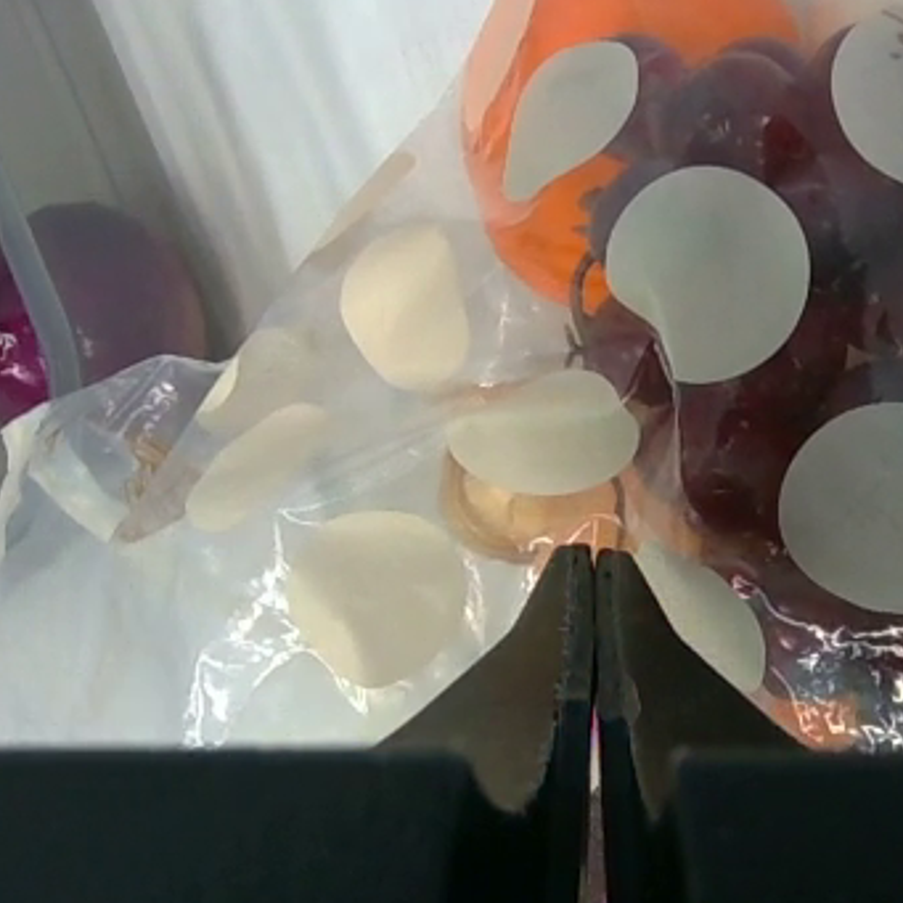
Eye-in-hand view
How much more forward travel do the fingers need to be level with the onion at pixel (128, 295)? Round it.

Depth-wise, along the approach, the onion at pixel (128, 295) lies in front of the fingers by 14 centimetres.

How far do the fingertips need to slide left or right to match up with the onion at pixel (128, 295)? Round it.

The off-center distance of the onion at pixel (128, 295) from the gripper centerline is 13 centimetres left.

